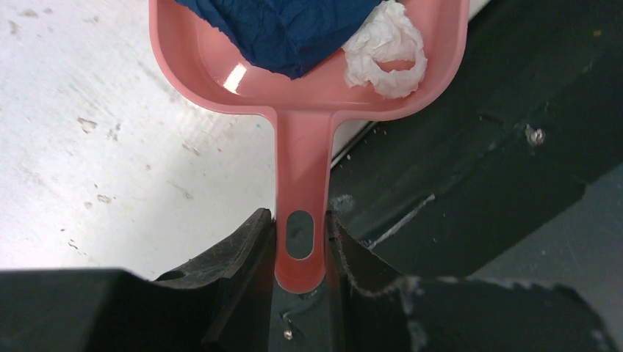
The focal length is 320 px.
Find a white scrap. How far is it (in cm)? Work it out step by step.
Location: (386, 45)
Endpoints: (345, 53), (423, 46)
Size in pixels = √((423 − 345)² + (53 − 46)²) = 78 px
Actual size ≈ 3.6 cm
Depth = focal length × actual size ÷ size in pixels = 320 × 3.6 ÷ 78 = 14.8 cm
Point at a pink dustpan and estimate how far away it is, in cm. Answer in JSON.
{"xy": [309, 95], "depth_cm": 15.5}
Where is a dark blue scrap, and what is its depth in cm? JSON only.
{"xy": [287, 29], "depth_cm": 13.6}
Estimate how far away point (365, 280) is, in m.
0.071
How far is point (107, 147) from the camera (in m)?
0.235
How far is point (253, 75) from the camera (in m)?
0.153
